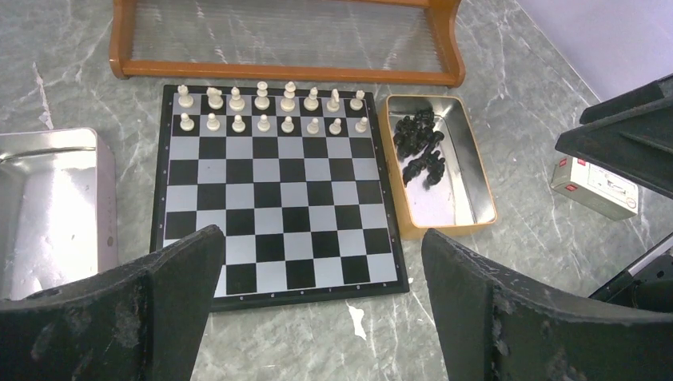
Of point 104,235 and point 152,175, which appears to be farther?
point 152,175

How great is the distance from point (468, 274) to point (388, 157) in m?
0.362

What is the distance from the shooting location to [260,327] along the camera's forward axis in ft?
1.201

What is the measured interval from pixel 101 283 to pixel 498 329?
96mm

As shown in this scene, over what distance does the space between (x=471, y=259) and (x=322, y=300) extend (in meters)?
0.296

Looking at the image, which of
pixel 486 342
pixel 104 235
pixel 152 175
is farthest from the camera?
pixel 152 175

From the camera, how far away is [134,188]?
39.6 cm

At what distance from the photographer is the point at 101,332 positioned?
0.237ft

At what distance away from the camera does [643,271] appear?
49.0cm

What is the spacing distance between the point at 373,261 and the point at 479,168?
0.624 feet

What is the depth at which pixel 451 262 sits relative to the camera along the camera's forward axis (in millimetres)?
111

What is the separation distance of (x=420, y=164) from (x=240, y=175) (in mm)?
238

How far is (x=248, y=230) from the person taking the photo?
38.7 cm

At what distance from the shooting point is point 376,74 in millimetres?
511

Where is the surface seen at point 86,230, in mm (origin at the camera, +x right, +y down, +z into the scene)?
(-270, 43, 369)

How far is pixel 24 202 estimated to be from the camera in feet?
1.206

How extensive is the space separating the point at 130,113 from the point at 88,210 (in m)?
0.131

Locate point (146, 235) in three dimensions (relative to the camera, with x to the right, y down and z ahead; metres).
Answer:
(-0.210, 0.050, 0.379)

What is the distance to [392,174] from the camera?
44.6 centimetres

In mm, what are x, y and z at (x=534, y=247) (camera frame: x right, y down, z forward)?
(275, 79, 476)

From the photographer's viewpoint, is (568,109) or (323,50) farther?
(568,109)

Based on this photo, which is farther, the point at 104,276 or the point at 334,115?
the point at 334,115

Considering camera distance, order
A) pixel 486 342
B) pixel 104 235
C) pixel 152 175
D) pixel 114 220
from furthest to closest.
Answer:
pixel 152 175 → pixel 114 220 → pixel 104 235 → pixel 486 342
